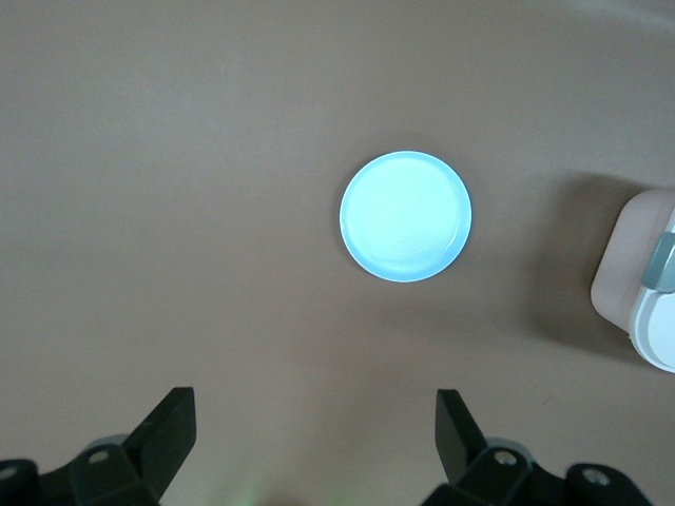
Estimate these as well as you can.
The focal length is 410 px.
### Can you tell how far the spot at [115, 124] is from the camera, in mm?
~583mm.

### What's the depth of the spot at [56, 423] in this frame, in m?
~0.669m.

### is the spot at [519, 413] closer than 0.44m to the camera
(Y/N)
N.

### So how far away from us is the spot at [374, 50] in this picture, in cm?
~55.8cm.

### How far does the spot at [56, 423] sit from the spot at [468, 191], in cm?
~75.5cm.

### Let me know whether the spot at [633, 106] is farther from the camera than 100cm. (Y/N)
N.

